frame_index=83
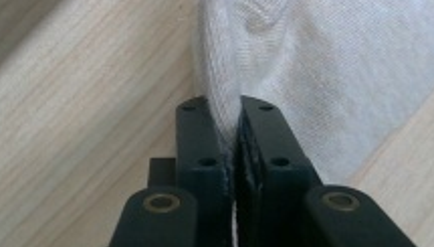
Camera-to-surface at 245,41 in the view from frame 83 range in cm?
10.5
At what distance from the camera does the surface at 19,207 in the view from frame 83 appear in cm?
10.2
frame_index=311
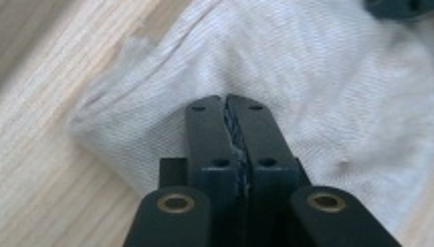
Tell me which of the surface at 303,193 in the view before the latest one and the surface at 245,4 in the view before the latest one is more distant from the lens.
surface at 245,4 in the view before the latest one
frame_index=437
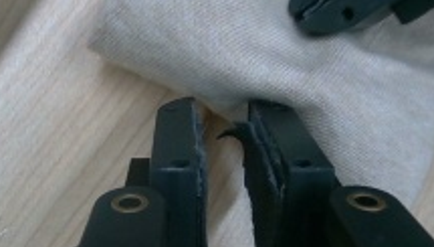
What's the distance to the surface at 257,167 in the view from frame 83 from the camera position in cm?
8.2
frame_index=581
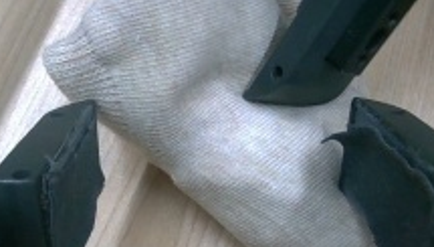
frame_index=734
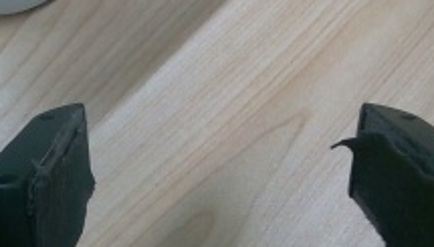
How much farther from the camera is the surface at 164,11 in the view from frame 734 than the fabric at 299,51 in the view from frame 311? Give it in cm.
6.3
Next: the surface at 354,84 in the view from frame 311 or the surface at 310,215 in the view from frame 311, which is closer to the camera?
surface at 310,215 in the view from frame 311
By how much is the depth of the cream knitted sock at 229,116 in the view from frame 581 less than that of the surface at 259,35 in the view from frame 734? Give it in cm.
6.0
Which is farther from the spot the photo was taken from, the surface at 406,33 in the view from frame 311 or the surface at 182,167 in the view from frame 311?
surface at 406,33 in the view from frame 311
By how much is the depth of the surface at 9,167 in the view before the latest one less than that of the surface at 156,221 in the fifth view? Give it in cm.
7.2
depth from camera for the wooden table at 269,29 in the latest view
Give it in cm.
16.8
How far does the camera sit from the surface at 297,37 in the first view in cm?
11.0
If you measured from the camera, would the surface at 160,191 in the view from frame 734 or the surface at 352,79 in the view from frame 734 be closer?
surface at 160,191 in the view from frame 734
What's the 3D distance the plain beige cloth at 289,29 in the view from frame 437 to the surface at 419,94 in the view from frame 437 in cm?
3.5
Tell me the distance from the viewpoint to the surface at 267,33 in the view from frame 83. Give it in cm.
10.7
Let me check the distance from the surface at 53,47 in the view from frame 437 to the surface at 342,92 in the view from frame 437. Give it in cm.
7.2
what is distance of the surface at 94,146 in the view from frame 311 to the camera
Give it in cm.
10.5
